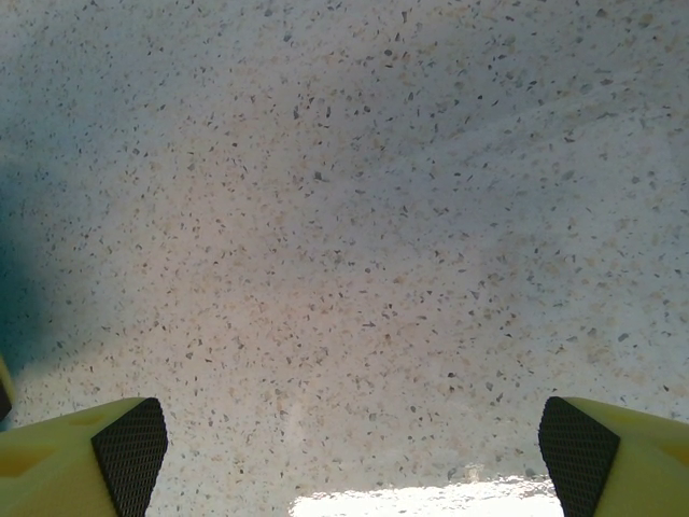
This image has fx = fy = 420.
In terms of distance from the camera, does the spot at pixel (x=334, y=313) exceed the spot at pixel (x=173, y=106)?
A) No B) Yes
A) No
Compared with the spot at pixel (x=300, y=58), is the spot at pixel (x=82, y=142) closer to the camera?
A) Yes B) No
B) No
Does the gap between the lens and the spot at pixel (x=17, y=190) exceed 4.2 inches?
A) No B) Yes
B) Yes
How far is the spot at pixel (x=225, y=486) from where the picture was taken?
A) 5 inches B) 1 inch C) 3 inches D) 8 inches
D) 8 inches
How far apart, point to point, are the spot at pixel (x=334, y=313) and the spot at pixel (x=156, y=471)?
A) 11 inches B) 4 inches C) 7 inches
B) 4 inches
Where along the depth axis is the spot at pixel (x=156, y=471), counting from the camera?
A) 2 inches B) 4 inches
B) 4 inches
